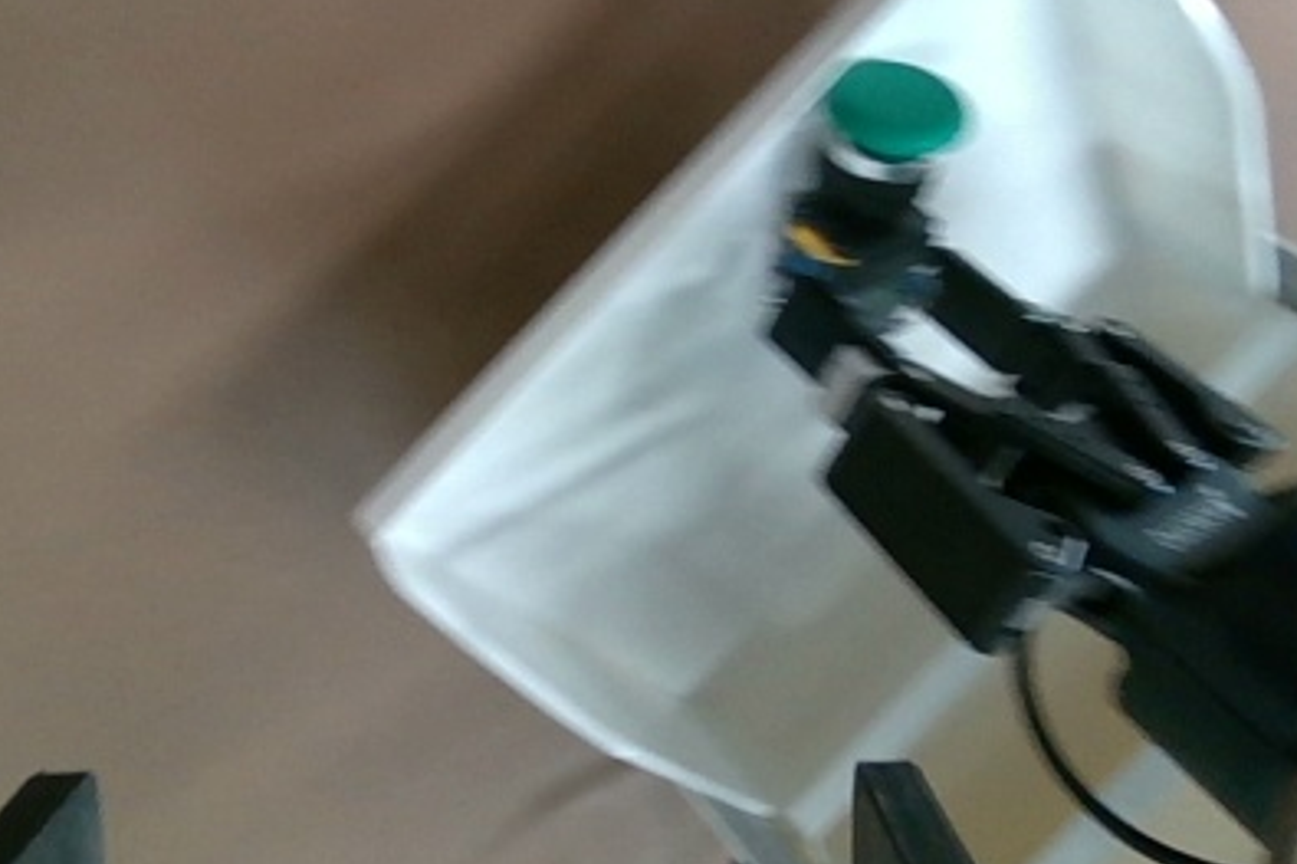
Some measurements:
(1) Is the drawer @ (592, 530) to the left or right of the button in the image?
A) right
B) left
Solution: B
(2) Considering only the vertical axis of the image, is the button down or up from the drawer @ (592, 530)?
A) up
B) down
Solution: A
(3) Based on the photo, is the button too wide to grip with fingers that open to 5 centimeters?
A) No
B) Yes
Solution: A
